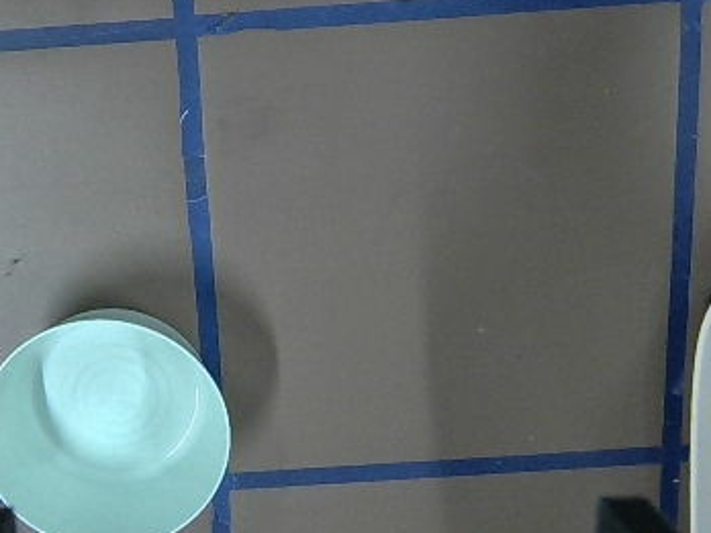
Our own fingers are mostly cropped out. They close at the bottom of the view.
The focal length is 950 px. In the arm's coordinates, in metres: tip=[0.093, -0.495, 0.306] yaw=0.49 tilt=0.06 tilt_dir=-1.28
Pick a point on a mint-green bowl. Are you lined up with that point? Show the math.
Mint-green bowl: pixel (107, 429)
Where the gripper would land: (263, 195)
Error right in the picture ≈ -0.083 m
Error up in the picture ≈ -0.122 m
Picture right, in the arm's axes = (cos(yaw), sin(yaw)) = (cos(0.49), sin(0.49)) = (0.882, 0.471)
Picture up, in the arm's axes = (-sin(yaw), cos(yaw)) = (-0.471, 0.882)
Move = error right × picture right + error up × picture up = -0.083 × (0.882, 0.471) + (-0.122) × (-0.471, 0.882) = (-0.016, -0.147) m
New position = tip + move = (0.093, -0.495) + (-0.016, -0.147) = (0.077, -0.642) m
Distance to move = √((-0.016)² + (-0.147)²) = 0.148 m
Lined up (within 0.02 m)? 0.148 ≥ 0.02, so no
